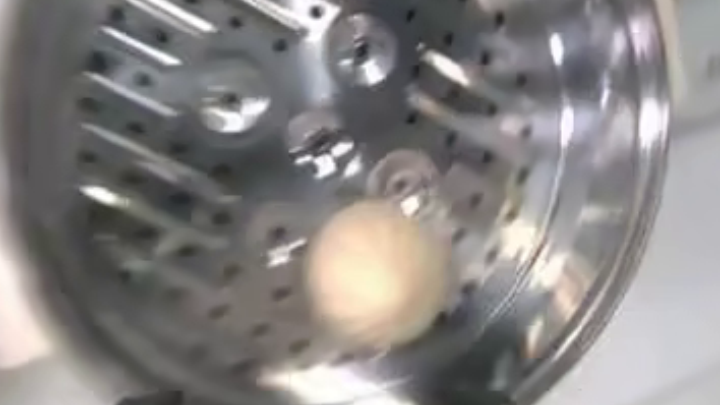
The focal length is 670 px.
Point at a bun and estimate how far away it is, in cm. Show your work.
Pixel: (371, 271)
Opposite edges: (320, 226), (430, 326)
Apparent size = √((430 - 320)² + (326 - 226)²) = 149 px
True size ≈ 7.6 cm
Distance = focal length × true size / apparent size = 670 × 7.6 / 149 = 34.2 cm
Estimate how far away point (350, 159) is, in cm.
35.6
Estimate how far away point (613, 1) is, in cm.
30.4
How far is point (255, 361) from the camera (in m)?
0.365
